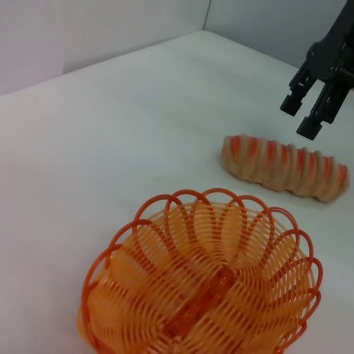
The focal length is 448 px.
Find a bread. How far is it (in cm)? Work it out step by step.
Pixel: (283, 166)
Edge pixels: (220, 153), (349, 183)
Span in the image = sqrt((349 - 220)^2 + (183 - 153)^2) = 132 px
Real span ≈ 13.6 cm
Distance = focal length * real span / span in the image = 448 * 13.6 / 132 = 46.2 cm
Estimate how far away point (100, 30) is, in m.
0.578
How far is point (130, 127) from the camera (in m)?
0.491
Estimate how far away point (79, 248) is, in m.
0.331
